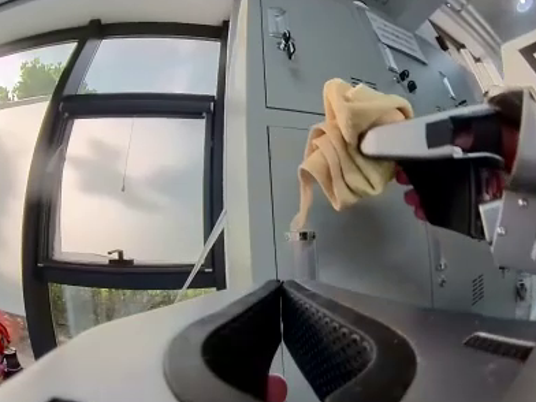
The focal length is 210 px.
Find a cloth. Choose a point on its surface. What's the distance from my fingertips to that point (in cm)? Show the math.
Where the fingertips would meet: at (290, 276), depth: about 11.0 cm
Cloth: at (342, 153), depth: about 17.4 cm
Ahead = object depth - fingertip depth = 17.4 - 11.0 = 6.4 cm
Right of the fingertips: about 5.0 cm
Down from the fingertips: about -7.8 cm
Total distance = sqrt(ahead^2 + right^2 + down^2) = sqrt(6.4^2 + 5.0^2 + (-7.8)^2) = 11.3 cm
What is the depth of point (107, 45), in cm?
97.3
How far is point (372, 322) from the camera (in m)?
0.063
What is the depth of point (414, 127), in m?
0.127
